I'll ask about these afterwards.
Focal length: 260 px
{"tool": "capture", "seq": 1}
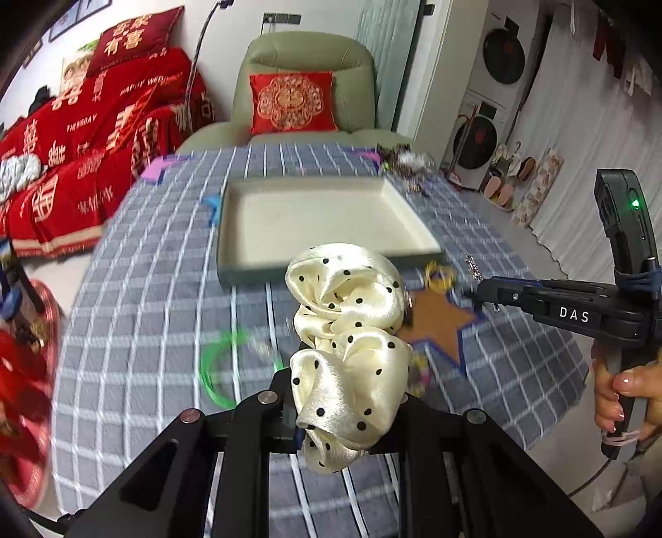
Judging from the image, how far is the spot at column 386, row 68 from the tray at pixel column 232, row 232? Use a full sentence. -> Measured in 3D, the distance from the spot at column 386, row 68 to the tray at pixel column 232, row 232 is 1.406 m.
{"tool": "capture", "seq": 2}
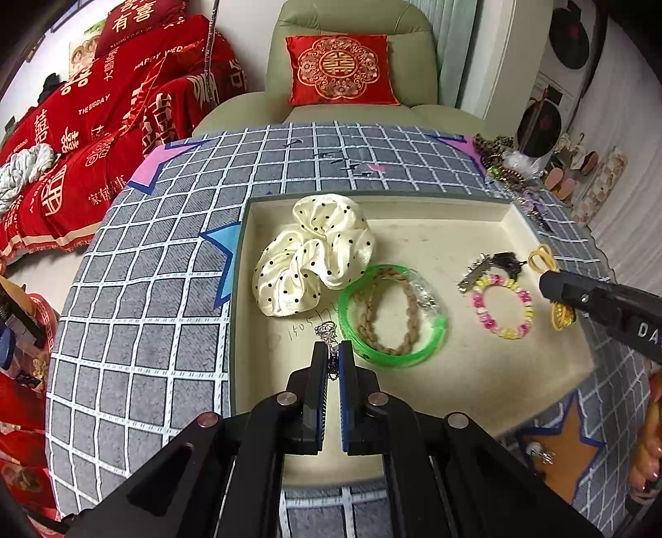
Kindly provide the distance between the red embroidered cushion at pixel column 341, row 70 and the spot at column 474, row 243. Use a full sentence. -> Between the red embroidered cushion at pixel column 341, row 70 and the spot at column 474, row 243, the distance is 0.884 m.
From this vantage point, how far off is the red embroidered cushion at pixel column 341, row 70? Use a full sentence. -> The distance from the camera to the red embroidered cushion at pixel column 341, row 70 is 0.697 m.
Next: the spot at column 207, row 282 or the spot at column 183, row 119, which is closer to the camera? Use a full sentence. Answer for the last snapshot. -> Of the two, the spot at column 207, row 282 and the spot at column 183, row 119, the one nearest the camera is the spot at column 207, row 282.
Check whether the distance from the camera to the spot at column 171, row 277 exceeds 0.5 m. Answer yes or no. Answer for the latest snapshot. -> No.
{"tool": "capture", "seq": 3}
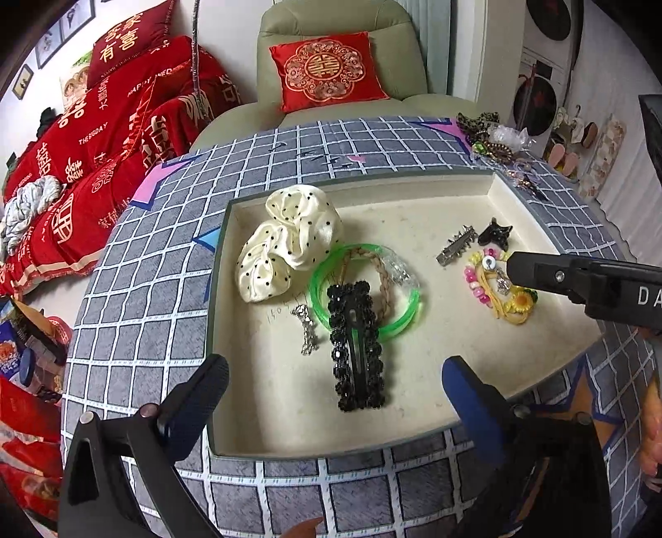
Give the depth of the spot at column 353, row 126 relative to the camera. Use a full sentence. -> In camera coordinates, the spot at column 353, row 126 has a depth of 0.381 m.
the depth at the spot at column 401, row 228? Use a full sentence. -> Seen from the camera, the spot at column 401, row 228 lies at a depth of 0.223 m.
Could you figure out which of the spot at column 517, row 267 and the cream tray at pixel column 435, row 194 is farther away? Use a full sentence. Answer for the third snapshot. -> In terms of distance to the camera, between the spot at column 517, row 267 and the cream tray at pixel column 435, row 194 the larger belongs to the cream tray at pixel column 435, row 194.
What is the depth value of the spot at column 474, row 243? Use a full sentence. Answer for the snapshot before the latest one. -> From where the picture was taken, the spot at column 474, row 243 is about 0.232 m away.
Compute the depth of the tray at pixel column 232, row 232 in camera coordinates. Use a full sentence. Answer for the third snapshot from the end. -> The tray at pixel column 232, row 232 is at a depth of 0.330 m.
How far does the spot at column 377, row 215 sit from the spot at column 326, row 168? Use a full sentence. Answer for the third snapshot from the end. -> The distance from the spot at column 326, row 168 to the spot at column 377, row 215 is 0.194 m.
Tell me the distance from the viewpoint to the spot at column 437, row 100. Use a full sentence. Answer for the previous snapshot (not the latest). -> The spot at column 437, row 100 lies at roughly 0.931 m from the camera.
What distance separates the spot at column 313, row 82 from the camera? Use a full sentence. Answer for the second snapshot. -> The spot at column 313, row 82 appears at a camera distance of 0.718 m.
